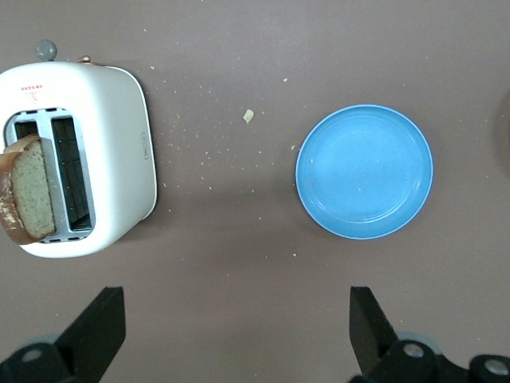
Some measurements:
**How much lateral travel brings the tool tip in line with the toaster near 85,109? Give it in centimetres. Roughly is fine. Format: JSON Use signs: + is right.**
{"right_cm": -18}

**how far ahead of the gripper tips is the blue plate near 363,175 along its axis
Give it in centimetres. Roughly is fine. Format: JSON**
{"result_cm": 41}

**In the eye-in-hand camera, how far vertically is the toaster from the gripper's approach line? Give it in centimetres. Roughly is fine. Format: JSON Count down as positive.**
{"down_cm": -8}

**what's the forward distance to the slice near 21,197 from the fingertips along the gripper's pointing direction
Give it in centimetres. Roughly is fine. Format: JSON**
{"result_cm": 21}

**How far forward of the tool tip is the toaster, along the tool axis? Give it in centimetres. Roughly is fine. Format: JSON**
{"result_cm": 25}

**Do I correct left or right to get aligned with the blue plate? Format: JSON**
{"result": "right"}

